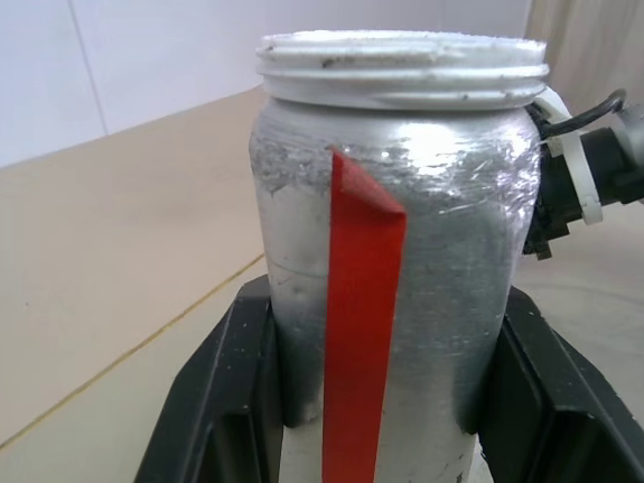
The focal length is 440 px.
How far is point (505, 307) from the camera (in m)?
0.076
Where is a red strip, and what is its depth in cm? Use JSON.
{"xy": [347, 433], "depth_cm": 7.0}
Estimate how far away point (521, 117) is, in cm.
6.3
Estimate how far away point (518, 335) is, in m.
0.069
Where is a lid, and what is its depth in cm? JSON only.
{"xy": [347, 68], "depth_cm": 5.5}
